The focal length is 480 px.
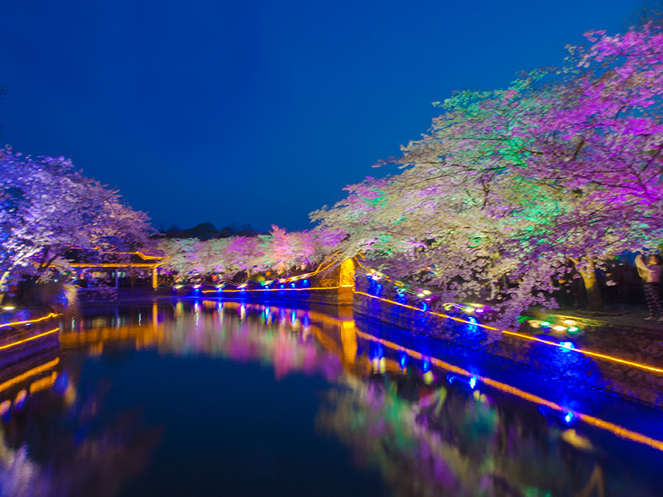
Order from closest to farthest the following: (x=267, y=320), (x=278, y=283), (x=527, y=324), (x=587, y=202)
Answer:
(x=587, y=202), (x=527, y=324), (x=267, y=320), (x=278, y=283)

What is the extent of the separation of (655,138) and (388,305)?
1337cm

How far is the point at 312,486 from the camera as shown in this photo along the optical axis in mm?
4579

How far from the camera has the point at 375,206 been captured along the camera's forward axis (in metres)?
17.2

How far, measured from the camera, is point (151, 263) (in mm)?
46962

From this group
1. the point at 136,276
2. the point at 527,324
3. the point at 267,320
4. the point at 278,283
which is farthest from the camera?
the point at 136,276

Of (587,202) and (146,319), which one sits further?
(146,319)

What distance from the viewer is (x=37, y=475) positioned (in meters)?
4.72

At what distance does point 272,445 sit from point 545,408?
408 cm

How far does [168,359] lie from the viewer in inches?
454

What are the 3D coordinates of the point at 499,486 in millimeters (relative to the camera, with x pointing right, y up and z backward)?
(1559, -2221, -4480)

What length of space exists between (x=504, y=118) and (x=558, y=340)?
192 inches

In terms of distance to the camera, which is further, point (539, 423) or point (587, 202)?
point (587, 202)

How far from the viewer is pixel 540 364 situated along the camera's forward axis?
383 inches

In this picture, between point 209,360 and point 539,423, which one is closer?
point 539,423

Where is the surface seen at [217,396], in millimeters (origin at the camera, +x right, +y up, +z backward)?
(-1973, -2550, -8200)

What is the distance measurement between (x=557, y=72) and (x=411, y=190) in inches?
167

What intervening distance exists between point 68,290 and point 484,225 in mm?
24975

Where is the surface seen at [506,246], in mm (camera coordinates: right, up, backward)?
(2835, 38, -7825)

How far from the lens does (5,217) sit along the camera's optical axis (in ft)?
50.2

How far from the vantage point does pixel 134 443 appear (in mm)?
5750

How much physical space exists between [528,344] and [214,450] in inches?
282

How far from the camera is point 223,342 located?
14.3 meters
